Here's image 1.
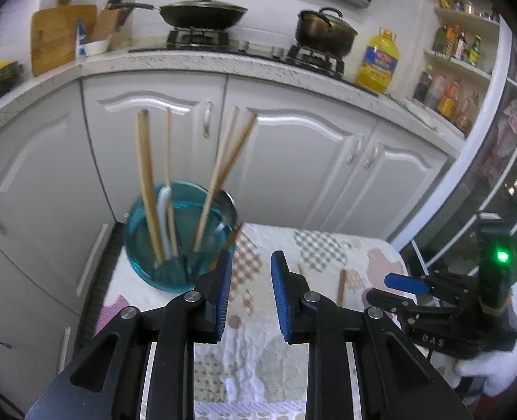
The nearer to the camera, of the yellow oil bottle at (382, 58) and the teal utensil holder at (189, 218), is the teal utensil holder.
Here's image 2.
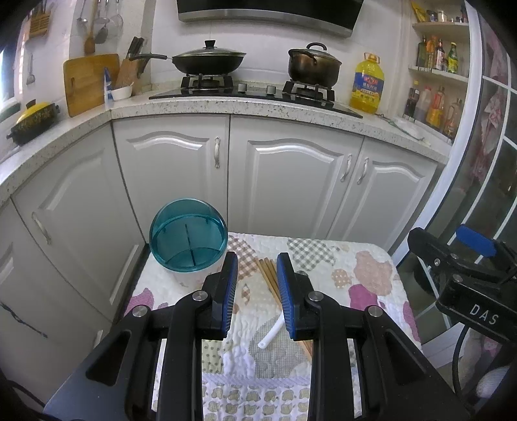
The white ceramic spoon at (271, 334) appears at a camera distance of 281 millimetres.
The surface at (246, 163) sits 648 millimetres from the camera.
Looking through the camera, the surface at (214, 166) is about 656 millimetres away.
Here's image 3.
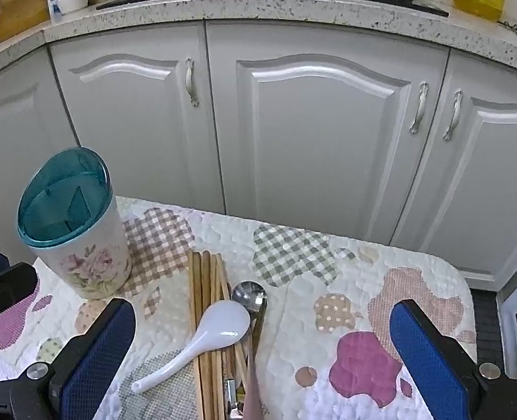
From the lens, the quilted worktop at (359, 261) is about 373 millimetres away.
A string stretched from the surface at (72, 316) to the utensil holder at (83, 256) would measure 104 millimetres.
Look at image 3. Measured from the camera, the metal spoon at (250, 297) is 329 millimetres away.
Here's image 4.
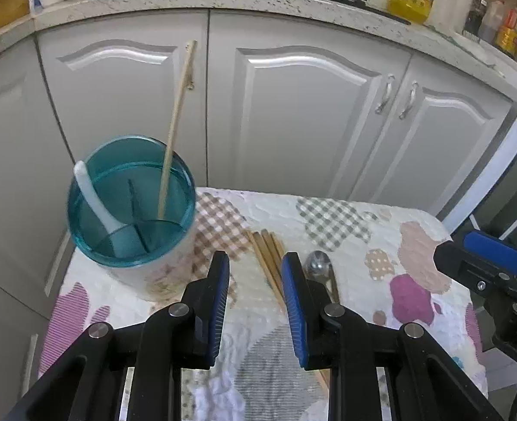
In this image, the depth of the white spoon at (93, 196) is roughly 215 millimetres.
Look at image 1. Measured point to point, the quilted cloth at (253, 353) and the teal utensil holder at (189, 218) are 201 millimetres apart.
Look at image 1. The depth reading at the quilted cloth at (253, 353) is 239 millimetres.
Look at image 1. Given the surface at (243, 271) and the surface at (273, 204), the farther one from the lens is the surface at (273, 204).
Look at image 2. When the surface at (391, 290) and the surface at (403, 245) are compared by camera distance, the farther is the surface at (403, 245).
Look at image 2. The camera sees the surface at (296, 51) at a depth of 557 millimetres.
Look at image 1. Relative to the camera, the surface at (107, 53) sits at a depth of 450 millimetres.
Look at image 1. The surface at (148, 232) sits 221 millimetres from the camera.
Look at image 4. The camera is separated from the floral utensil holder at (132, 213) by 231 millimetres.
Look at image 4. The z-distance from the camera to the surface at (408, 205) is 868 millimetres.
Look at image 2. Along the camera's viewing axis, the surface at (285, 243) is 447 millimetres out.
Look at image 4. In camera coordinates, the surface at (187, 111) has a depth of 584 millimetres.
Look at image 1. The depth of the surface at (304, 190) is 716 millimetres.
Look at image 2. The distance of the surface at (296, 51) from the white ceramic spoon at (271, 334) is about 853 millimetres.
